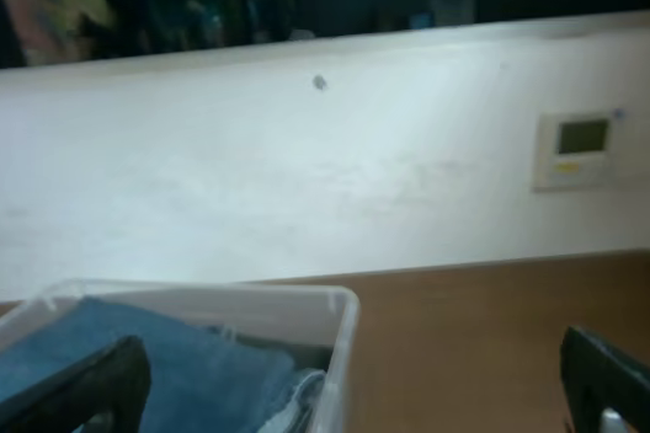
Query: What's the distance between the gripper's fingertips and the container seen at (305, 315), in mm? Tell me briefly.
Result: Approximately 368 mm.
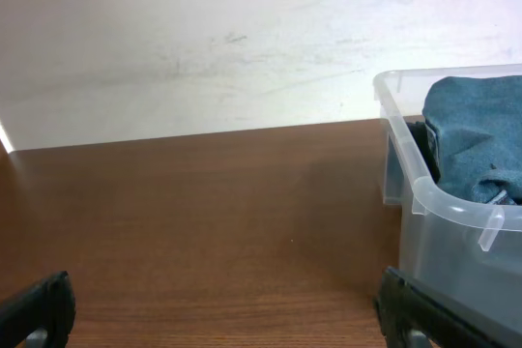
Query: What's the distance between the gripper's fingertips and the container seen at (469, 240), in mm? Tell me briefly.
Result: Approximately 188 mm.
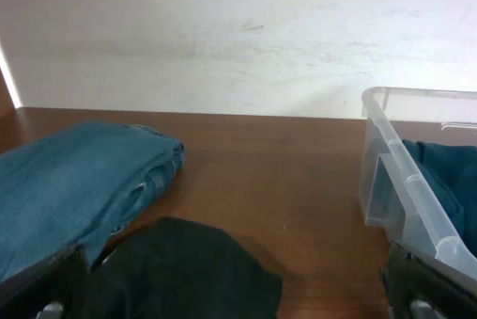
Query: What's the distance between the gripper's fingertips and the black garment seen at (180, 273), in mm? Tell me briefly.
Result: Approximately 169 mm.
